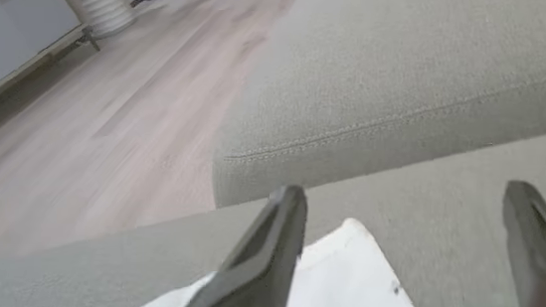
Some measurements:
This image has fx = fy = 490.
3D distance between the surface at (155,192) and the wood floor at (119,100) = 88 cm
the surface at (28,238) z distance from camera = 138 cm
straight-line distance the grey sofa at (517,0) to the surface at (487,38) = 7 cm
